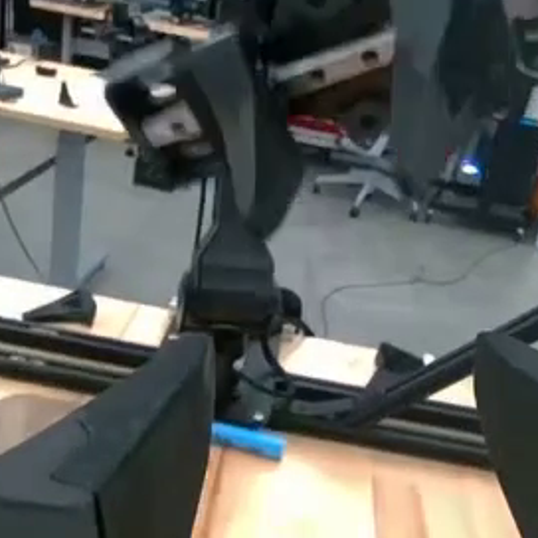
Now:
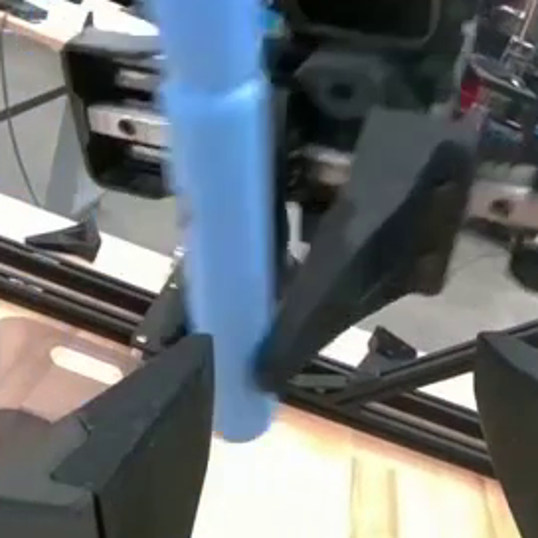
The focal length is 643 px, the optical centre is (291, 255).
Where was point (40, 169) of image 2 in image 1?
[40, 242]
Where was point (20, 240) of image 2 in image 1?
[17, 317]
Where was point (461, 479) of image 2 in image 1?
[488, 485]
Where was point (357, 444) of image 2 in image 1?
[375, 463]
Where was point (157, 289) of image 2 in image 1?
[156, 342]
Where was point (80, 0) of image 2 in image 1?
[53, 73]
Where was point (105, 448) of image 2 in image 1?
on the gripper
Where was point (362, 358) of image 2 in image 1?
[371, 377]
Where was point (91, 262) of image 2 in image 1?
[90, 327]
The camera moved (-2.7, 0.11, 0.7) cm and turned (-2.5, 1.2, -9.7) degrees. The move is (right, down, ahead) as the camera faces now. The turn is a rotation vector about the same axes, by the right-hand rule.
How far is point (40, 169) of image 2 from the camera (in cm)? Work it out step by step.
In image 1: (40, 242)
Lens distortion: small
Without the rotation = (40, 242) rotated by (2.5, -1.2, 9.7) degrees = (32, 170)
Parallax in x = 32 - 40 = -8 px, too small to triangulate
Depth by eye ~ 265.2 cm
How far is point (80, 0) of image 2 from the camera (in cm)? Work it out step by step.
In image 1: (53, 73)
Lens distortion: small
Without the rotation = (53, 73) rotated by (2.5, -1.2, 9.7) degrees = (71, 1)
Parallax in x = 71 - 80 = -9 px, too small to triangulate
Depth by eye ~ 211.6 cm
